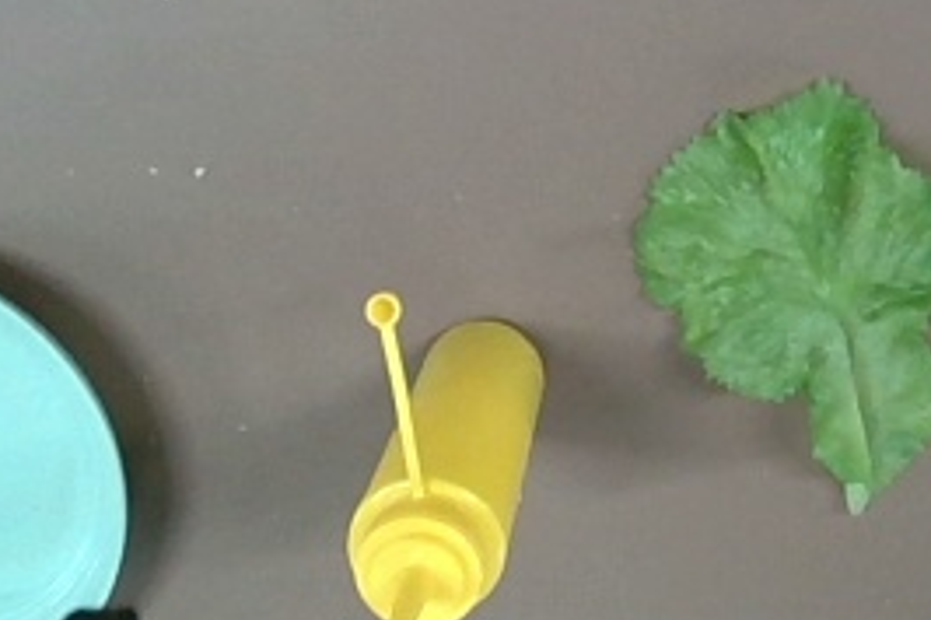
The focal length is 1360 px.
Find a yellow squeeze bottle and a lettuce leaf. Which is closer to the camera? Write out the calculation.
Yellow squeeze bottle: at (428, 537), depth ≈ 39.1 cm
Lettuce leaf: at (799, 253), depth ≈ 51.3 cm
Compare the depths: 39.1 < 51.3
Answer: yellow squeeze bottle
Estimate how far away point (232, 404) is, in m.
0.545
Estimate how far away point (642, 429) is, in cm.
54.4
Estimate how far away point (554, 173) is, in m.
0.521
